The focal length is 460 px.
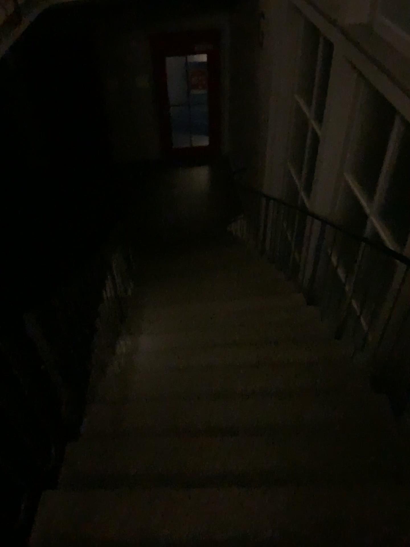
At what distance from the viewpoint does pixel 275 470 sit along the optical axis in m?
1.98

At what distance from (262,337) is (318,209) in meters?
1.45

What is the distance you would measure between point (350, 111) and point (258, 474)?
9.37 feet

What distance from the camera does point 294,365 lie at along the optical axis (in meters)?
2.91

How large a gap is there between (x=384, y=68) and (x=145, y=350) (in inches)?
93.3

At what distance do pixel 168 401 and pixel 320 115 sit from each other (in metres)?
3.16

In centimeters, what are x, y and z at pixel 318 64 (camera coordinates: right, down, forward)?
(106, -189, 425)

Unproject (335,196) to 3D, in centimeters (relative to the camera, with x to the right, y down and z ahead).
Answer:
(114, -62, 398)

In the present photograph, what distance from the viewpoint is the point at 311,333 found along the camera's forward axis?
133 inches

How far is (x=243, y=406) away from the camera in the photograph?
247cm

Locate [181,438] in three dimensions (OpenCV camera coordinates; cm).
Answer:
(-11, 82, 220)

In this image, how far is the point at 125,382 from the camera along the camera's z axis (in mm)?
2775

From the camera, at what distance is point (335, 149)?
3.87m

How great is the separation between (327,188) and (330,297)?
3.72ft

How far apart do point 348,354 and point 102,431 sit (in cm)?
161

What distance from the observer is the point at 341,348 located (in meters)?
3.06

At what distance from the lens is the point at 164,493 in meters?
1.81

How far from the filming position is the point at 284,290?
14.5ft
